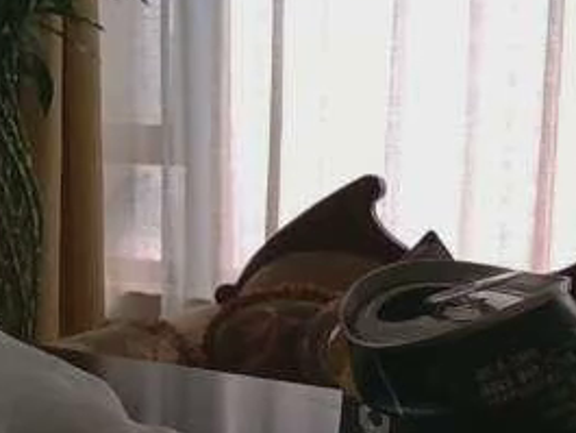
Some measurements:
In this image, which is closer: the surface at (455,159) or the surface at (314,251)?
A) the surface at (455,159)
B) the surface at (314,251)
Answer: B
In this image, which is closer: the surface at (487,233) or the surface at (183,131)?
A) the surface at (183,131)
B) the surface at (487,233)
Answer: B
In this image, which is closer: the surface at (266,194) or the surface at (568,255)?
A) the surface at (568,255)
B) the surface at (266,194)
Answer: A
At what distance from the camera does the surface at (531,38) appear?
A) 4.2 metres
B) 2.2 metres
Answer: B
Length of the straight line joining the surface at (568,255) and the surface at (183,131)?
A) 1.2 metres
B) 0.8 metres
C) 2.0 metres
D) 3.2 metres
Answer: A
